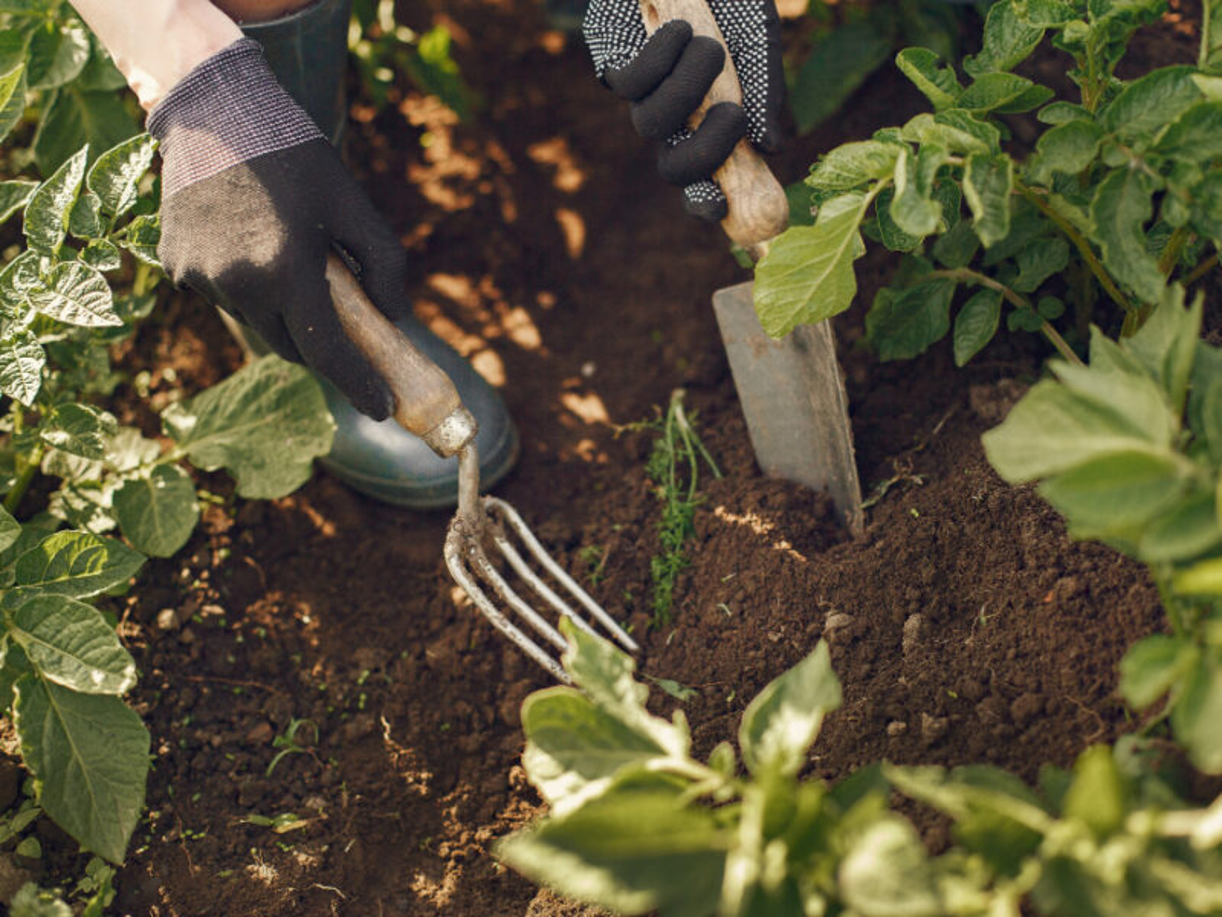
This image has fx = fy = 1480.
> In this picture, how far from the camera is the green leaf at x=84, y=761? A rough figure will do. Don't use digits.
seven hundred forty-five millimetres
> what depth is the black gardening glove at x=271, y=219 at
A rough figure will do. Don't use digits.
seven hundred thirty-nine millimetres
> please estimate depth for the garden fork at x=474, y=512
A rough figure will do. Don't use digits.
eight hundred two millimetres
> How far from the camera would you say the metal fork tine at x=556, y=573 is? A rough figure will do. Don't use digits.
eight hundred thirty millimetres
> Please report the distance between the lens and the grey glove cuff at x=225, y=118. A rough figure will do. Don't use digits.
seven hundred fifty-six millimetres
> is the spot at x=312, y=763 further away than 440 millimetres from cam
yes
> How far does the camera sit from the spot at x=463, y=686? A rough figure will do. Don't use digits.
eight hundred fifty millimetres
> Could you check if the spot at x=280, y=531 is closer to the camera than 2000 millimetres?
yes
